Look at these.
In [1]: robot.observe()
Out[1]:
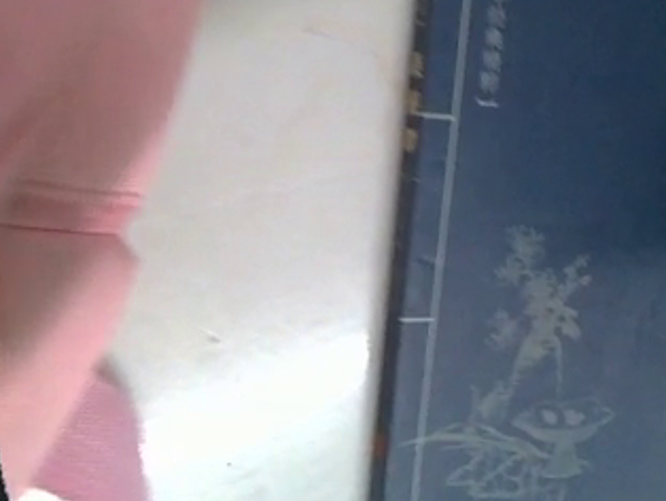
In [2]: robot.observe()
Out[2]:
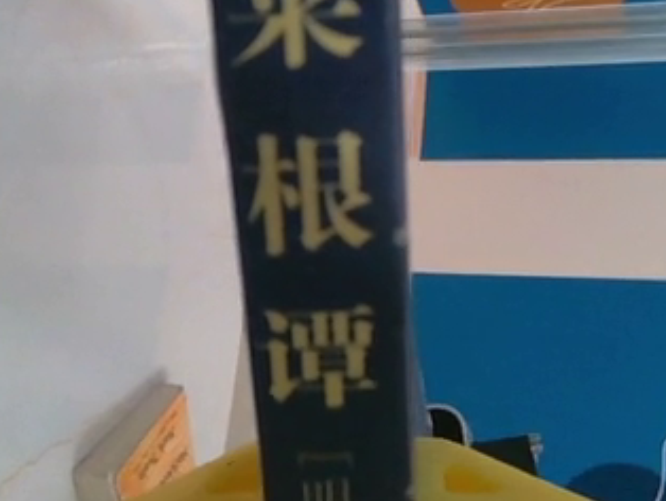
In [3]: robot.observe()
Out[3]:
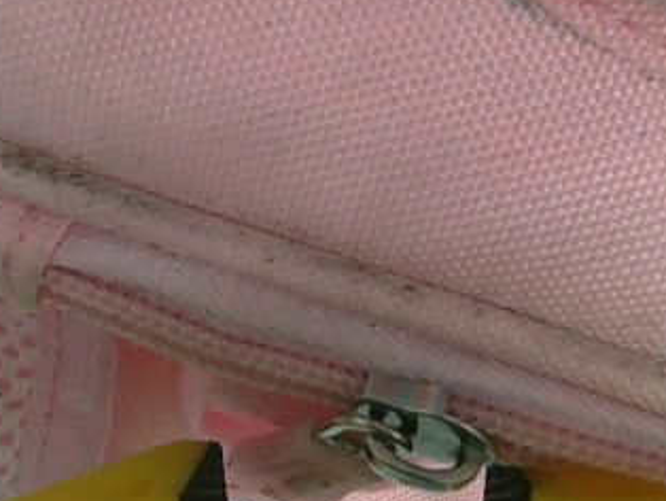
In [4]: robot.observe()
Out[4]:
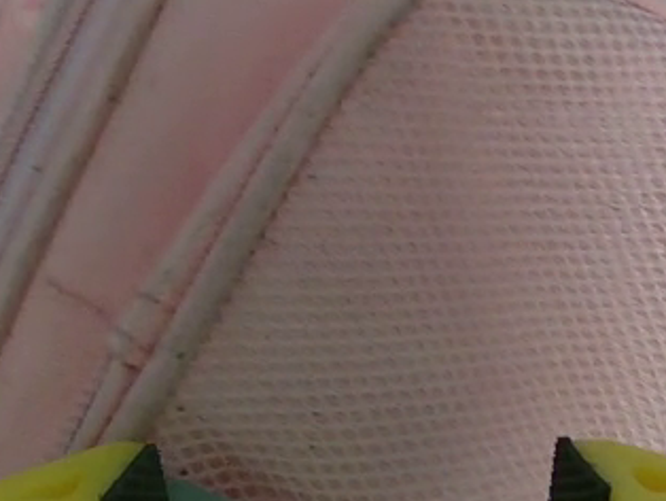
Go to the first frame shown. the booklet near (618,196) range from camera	21.6 centimetres.
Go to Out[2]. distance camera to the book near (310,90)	4.5 centimetres.
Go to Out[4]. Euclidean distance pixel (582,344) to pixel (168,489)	5.7 centimetres.
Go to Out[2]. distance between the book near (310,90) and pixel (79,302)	47.5 centimetres.
